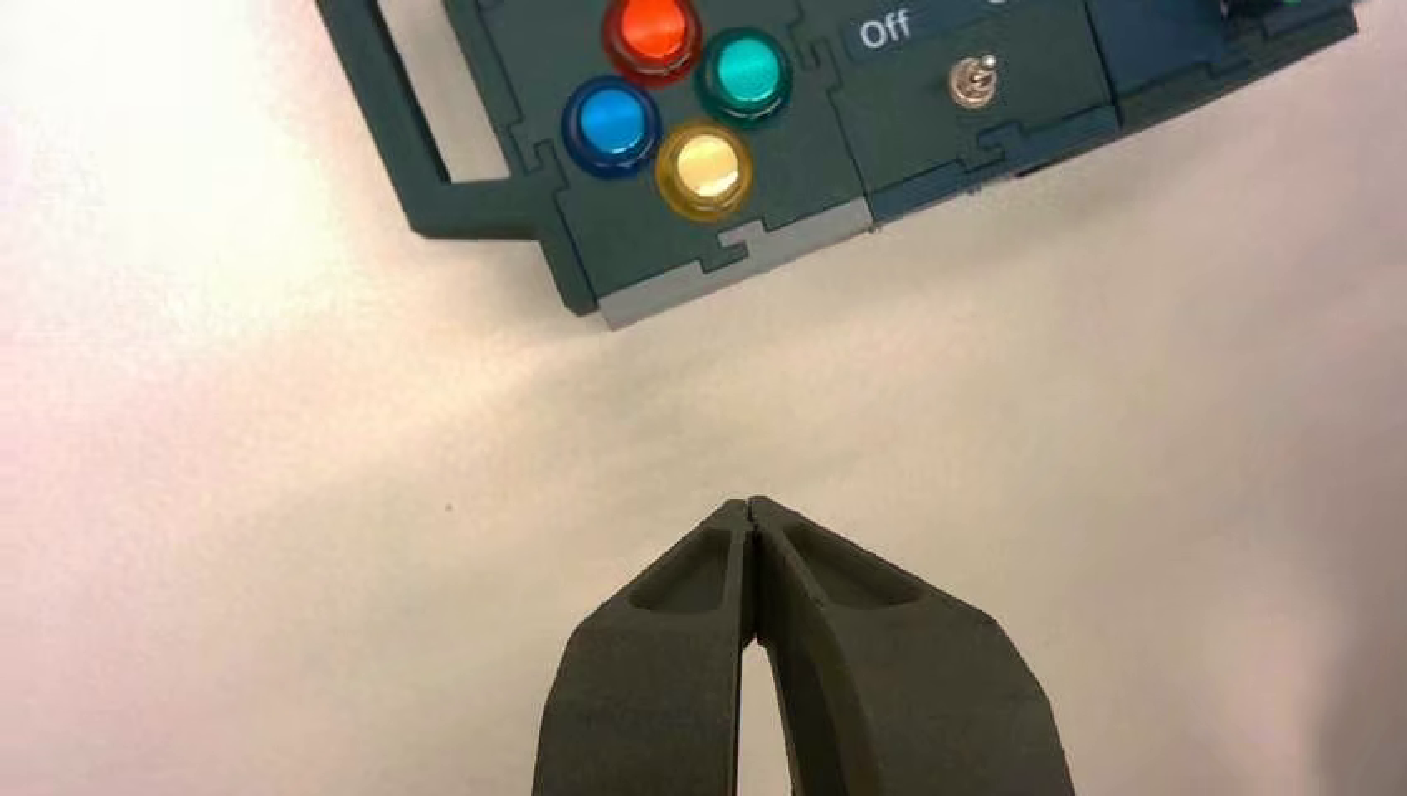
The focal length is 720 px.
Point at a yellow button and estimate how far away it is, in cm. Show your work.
Location: (705, 165)
Edges: (703, 123), (703, 219)
Span in the image = 219 − 123 = 96 px
Real span ≈ 3.2 cm
Depth = focal length × real span ÷ span in the image = 720 × 3.2 ÷ 96 = 24.0 cm
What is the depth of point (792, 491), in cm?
34.8
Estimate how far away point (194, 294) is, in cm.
31.1
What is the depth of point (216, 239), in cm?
31.1
